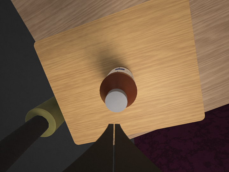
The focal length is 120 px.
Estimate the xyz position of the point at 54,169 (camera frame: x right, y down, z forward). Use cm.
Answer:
(-64.9, 90.0, 134.2)

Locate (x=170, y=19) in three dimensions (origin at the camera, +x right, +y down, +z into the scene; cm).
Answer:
(12.1, -14.5, 26.9)

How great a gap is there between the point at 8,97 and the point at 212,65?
1.51m

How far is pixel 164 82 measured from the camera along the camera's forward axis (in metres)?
0.30

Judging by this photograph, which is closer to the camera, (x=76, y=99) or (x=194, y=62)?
(x=194, y=62)

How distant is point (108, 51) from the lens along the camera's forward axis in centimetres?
29.8

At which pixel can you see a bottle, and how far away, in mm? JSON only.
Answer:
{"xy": [118, 85], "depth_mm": 184}

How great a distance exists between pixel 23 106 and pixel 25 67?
0.38 meters

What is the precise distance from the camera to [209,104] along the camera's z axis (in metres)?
0.31

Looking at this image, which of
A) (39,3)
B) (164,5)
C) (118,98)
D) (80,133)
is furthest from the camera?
(80,133)

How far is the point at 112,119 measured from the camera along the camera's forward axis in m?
0.34

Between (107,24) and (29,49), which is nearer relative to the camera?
(107,24)

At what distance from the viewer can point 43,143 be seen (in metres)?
1.27

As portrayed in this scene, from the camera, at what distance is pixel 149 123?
336 mm

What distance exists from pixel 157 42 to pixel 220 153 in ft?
1.94

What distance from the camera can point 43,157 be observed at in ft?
4.31

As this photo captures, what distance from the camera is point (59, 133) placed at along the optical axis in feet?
3.99

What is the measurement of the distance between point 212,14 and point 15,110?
1.54m
